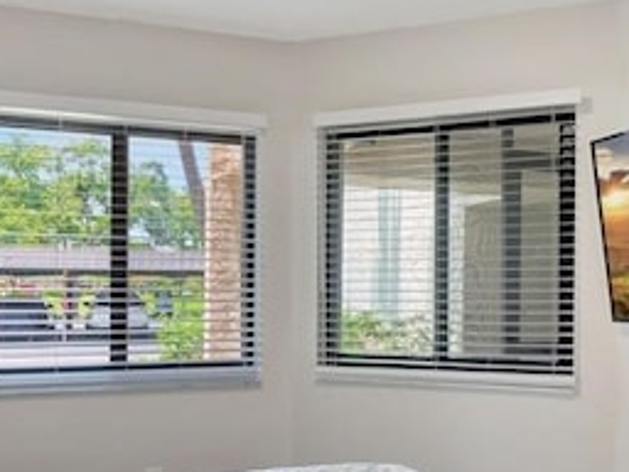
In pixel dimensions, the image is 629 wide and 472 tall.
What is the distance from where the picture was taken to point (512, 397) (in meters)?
3.34

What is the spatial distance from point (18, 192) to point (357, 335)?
1.60 m

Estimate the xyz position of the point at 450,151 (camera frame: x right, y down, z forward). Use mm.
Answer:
(636, -382, 3573)

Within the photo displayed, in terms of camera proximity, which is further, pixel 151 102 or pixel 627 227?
pixel 151 102

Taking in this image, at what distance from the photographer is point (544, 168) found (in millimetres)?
3375

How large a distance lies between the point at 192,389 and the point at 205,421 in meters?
0.16

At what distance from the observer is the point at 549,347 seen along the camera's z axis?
3.30 metres

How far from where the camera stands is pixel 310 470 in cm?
260

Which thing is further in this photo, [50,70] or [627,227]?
[50,70]

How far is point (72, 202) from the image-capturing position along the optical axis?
3624 mm

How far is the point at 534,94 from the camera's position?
335cm

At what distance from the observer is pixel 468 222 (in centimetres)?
353

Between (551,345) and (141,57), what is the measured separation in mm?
2243

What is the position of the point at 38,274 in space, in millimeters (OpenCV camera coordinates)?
(-1168, 177, 3571)

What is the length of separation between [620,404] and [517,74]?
1.50m

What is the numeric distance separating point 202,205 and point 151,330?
2.06 ft

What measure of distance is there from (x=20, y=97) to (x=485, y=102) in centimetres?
197

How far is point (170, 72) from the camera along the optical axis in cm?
377

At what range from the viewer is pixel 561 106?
3328mm

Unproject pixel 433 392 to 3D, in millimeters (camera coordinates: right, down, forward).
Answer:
(555, 719, 3514)
